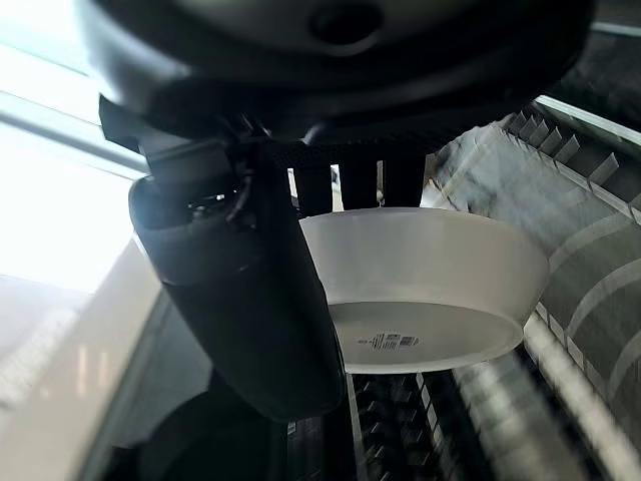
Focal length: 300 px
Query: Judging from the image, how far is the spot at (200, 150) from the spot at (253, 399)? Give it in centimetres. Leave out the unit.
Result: 6
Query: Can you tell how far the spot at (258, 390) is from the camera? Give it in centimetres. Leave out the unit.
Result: 8
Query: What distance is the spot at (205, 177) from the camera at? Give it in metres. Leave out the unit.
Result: 0.06
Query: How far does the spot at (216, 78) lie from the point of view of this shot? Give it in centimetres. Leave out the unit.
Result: 5
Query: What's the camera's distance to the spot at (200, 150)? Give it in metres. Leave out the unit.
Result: 0.05
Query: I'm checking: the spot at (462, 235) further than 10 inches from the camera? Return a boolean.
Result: false
